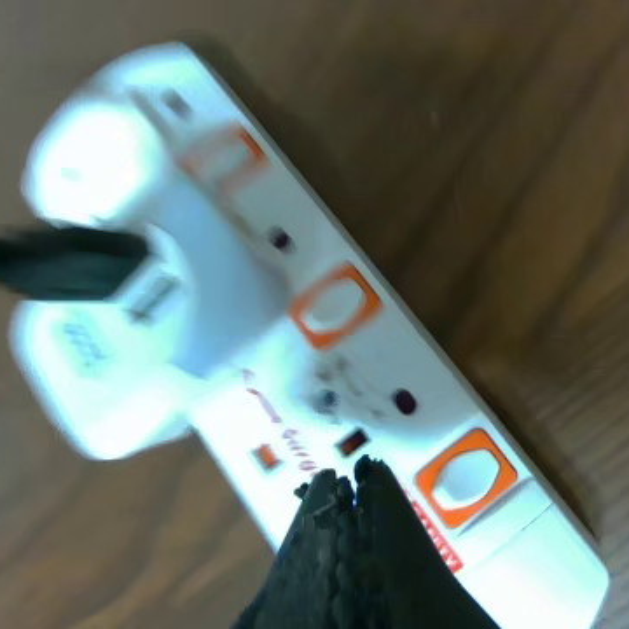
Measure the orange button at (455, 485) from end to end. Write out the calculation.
Actual size ~ 2.1 cm
Endpoints: (431, 504), (501, 452)
Size in pixels = sqrt((501 - 431)**2 + (504 - 452)**2) = 87 px
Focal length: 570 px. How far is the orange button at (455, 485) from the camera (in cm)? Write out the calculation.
Distance = focal length * actual size / size in pixels = 570 * 2.1 / 87 = 13.8 cm
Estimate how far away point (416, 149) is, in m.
0.165
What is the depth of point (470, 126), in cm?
16.0
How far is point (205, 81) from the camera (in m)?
0.167
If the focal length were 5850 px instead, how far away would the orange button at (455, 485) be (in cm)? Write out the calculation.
Distance = focal length * actual size / size in pixels = 5850 * 2.1 / 87 = 141.2 cm
